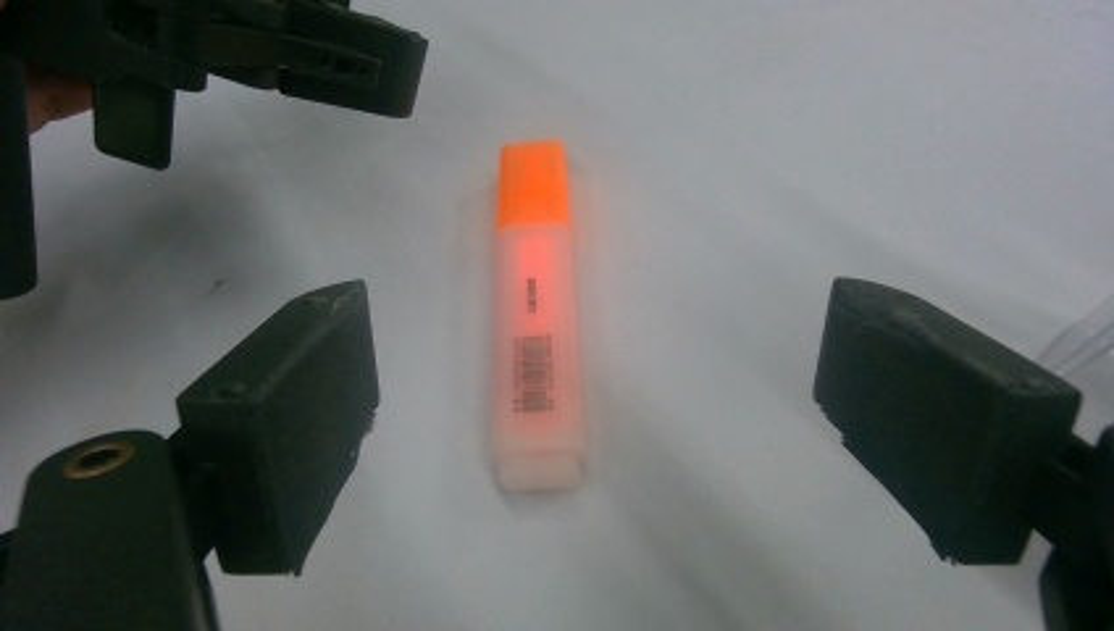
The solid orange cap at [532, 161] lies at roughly 198 mm from the camera.
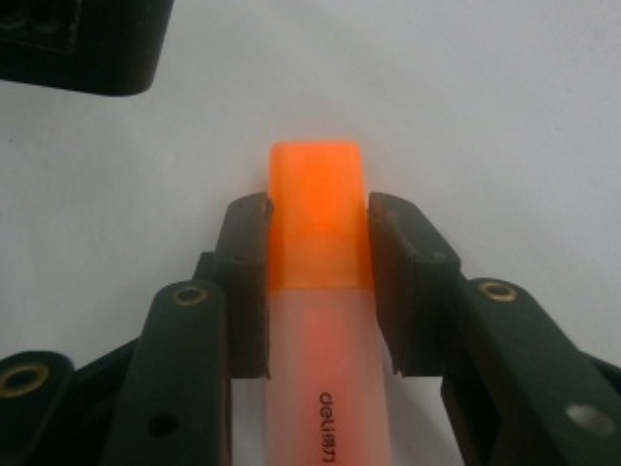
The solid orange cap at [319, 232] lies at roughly 87 mm from the camera.
